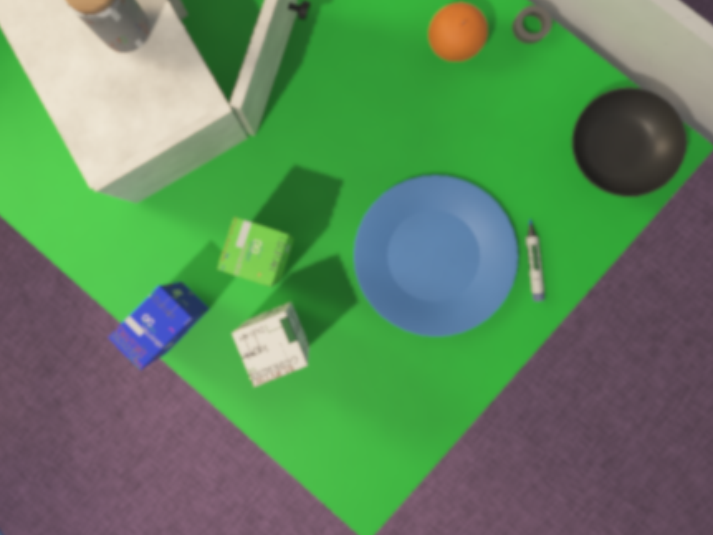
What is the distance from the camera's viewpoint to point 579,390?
2.026 meters

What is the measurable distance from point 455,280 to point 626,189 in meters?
0.262

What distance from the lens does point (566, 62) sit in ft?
3.628

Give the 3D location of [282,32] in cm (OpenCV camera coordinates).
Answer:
(-10.3, -32.5, 100.4)

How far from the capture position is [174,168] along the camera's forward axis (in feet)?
3.268

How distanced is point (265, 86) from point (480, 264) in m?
0.398

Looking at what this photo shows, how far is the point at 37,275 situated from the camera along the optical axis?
194.7 centimetres

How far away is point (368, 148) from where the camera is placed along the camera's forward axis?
109.3 centimetres

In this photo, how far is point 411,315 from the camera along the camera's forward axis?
108.7 cm

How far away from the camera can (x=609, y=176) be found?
1103 millimetres

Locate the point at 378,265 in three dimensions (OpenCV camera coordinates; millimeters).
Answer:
(29, -3, 1086)

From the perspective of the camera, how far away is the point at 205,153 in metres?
1.020

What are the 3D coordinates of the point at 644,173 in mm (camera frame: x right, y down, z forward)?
(398, -134, 1102)

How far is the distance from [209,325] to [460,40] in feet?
1.764

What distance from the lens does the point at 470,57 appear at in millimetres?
1058
